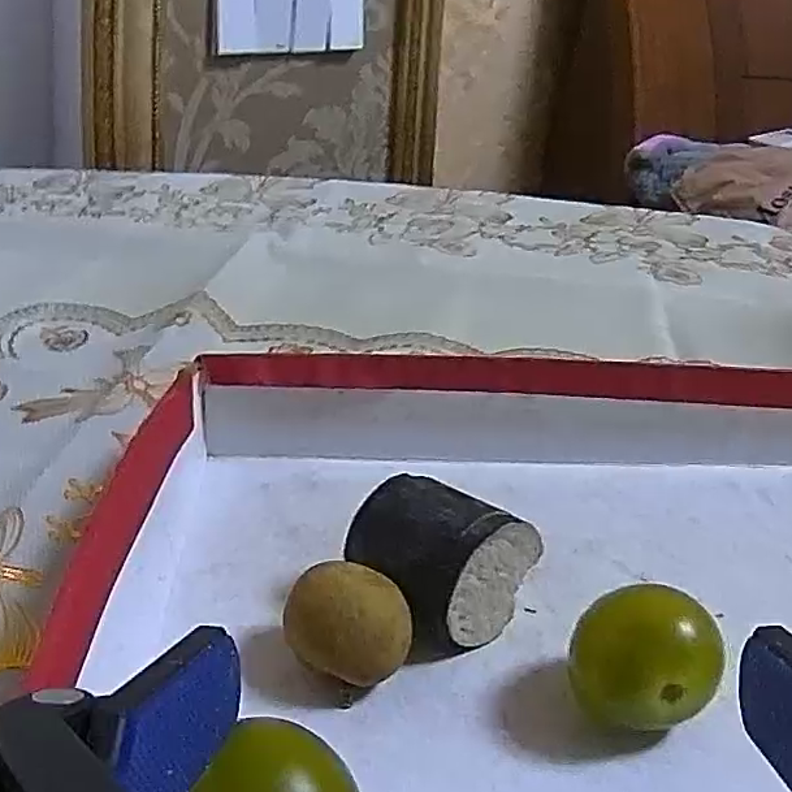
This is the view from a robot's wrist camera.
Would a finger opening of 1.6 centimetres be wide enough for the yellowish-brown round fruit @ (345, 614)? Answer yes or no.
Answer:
no
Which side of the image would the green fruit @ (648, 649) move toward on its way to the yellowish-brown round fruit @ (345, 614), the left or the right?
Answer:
left
